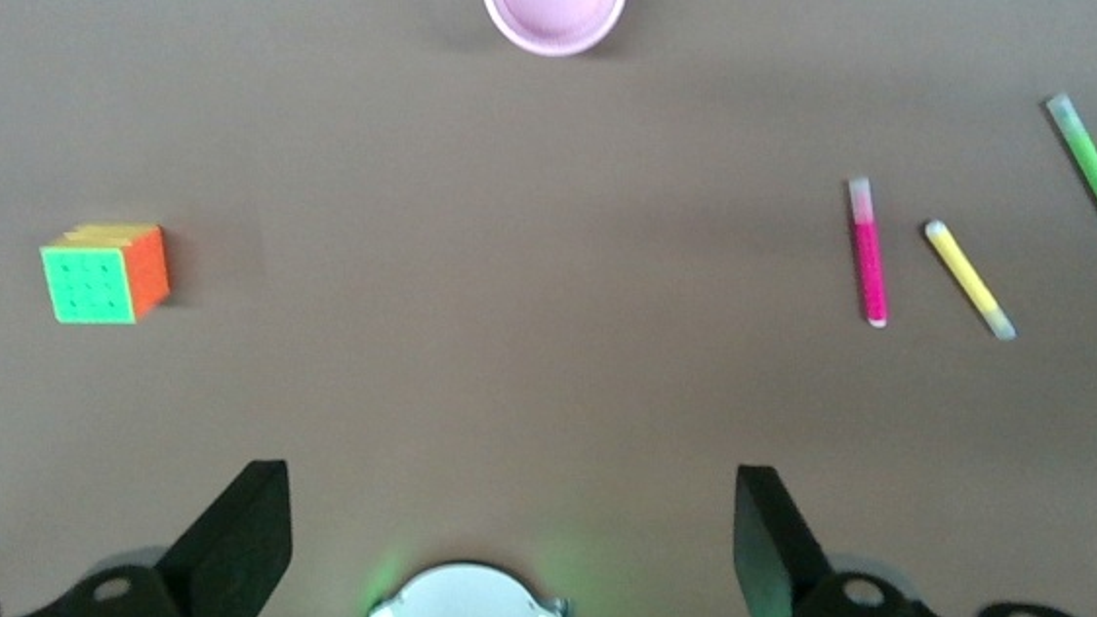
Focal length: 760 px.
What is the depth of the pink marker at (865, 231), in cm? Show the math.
True size ~ 13.2 cm
Endpoints: (859, 177), (878, 327)
Size in the image = sqrt((878 - 859)**2 + (327 - 177)**2) = 151 px
Depth = focal length * true size / size in the image = 760 * 13.2 / 151 = 66.4 cm
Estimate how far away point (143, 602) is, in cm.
10.2
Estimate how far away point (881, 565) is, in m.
0.737
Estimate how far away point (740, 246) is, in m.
0.630
